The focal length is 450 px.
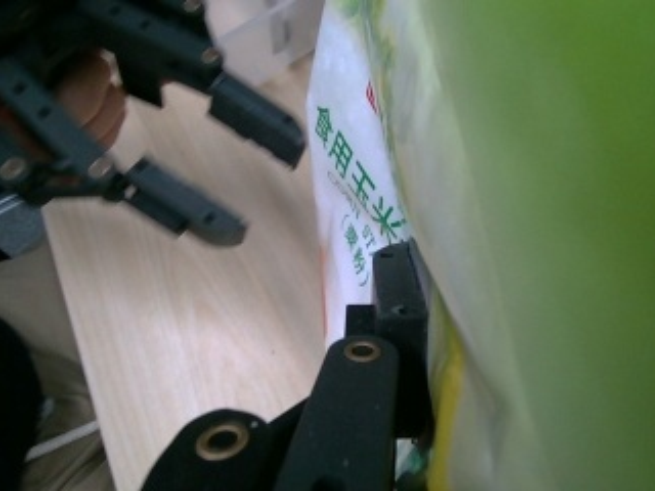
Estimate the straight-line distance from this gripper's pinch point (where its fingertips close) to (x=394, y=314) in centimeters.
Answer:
3.5

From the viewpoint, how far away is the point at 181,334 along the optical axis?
24.6 centimetres

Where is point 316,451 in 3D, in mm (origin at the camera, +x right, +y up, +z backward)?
(-1, -23, -50)

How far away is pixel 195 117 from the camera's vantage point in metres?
0.318

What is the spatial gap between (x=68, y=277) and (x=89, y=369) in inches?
2.47

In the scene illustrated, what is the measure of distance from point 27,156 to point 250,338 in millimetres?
131

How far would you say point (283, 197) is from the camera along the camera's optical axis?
271mm

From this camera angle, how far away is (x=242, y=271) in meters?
0.255

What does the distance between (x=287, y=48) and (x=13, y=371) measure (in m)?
0.304

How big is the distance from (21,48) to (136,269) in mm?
142

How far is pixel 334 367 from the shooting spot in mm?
67

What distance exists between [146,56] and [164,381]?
0.512 feet

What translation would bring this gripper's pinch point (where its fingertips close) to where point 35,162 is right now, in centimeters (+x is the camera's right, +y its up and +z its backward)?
(-10.5, 3.1, -2.9)

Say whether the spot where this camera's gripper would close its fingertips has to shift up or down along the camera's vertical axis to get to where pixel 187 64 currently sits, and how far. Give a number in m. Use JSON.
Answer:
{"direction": "up", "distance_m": 0.072}

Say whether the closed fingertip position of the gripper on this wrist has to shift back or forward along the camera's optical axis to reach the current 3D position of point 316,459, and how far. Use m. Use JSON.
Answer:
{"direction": "back", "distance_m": 0.062}

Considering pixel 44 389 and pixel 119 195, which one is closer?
pixel 119 195

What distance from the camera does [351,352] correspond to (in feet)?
0.235

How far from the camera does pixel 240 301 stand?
0.246 m

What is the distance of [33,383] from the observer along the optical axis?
1.159 ft

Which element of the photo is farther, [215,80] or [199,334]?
[199,334]

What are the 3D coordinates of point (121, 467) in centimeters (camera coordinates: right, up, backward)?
(-9.8, -10.7, -22.2)

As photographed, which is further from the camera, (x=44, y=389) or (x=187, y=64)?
(x=44, y=389)

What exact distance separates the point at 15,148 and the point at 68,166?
0.050 feet

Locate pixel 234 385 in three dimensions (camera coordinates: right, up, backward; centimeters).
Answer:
(-4.6, -7.0, -22.6)

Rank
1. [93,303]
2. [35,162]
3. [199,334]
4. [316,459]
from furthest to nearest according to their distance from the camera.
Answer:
[93,303] → [199,334] → [35,162] → [316,459]

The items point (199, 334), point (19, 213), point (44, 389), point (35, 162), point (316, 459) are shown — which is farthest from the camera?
point (19, 213)

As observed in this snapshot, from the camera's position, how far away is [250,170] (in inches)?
11.24
